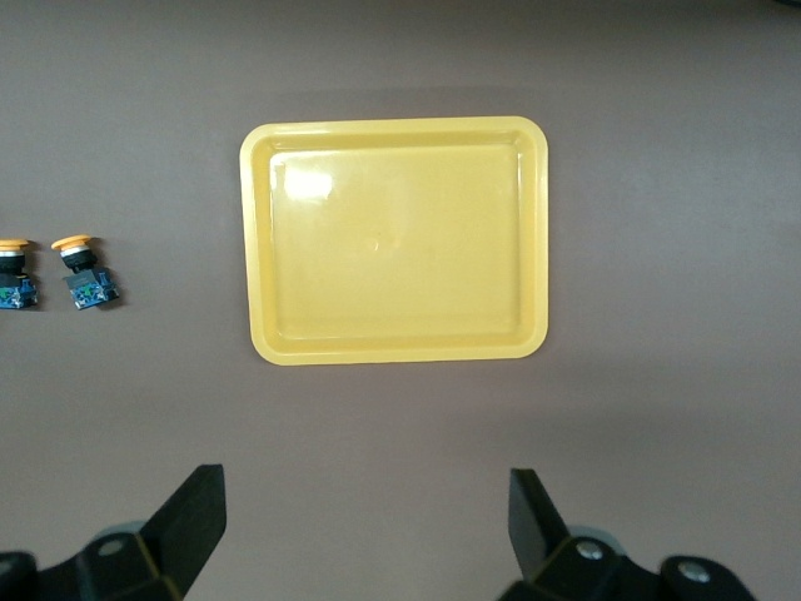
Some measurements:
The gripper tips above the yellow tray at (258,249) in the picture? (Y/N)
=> N.
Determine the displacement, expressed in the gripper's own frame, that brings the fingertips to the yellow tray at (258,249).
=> 0.146 meters to the left, 0.074 meters up, 0.385 meters forward.
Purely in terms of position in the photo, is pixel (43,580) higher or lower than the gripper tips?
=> Lower.
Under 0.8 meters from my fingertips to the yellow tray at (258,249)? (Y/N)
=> Y.
